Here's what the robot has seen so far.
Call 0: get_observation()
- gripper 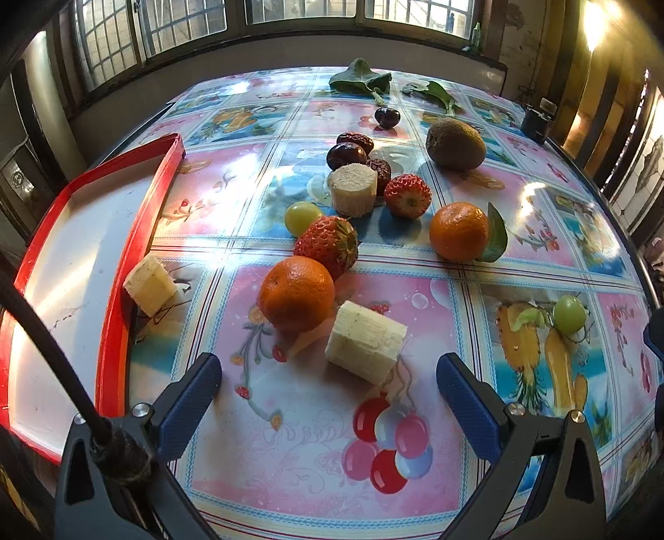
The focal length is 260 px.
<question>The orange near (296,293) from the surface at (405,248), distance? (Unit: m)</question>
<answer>About 0.079 metres</answer>
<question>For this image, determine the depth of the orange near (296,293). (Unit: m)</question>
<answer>About 0.100 metres</answer>
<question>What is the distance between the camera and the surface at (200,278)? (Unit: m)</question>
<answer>About 0.136 metres</answer>
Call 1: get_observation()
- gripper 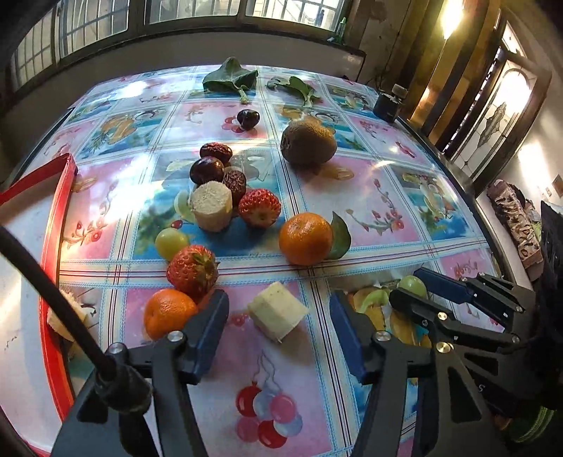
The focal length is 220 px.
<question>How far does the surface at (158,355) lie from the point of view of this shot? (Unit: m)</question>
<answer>About 0.061 metres</answer>
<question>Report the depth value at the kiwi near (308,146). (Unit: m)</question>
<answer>About 0.191 metres</answer>
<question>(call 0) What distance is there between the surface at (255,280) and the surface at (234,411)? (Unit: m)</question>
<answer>About 0.069 metres</answer>
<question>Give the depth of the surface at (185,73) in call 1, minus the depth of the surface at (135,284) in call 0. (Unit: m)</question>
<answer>0.234 metres</answer>
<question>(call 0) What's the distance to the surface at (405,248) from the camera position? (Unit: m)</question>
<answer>About 0.147 metres</answer>
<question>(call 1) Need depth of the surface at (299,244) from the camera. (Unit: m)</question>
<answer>About 0.133 metres</answer>
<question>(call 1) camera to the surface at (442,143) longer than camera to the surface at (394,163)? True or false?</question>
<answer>True</answer>
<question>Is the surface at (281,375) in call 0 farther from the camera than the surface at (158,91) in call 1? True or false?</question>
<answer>False</answer>
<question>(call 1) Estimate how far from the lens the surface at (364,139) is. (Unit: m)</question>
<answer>About 0.289 metres</answer>
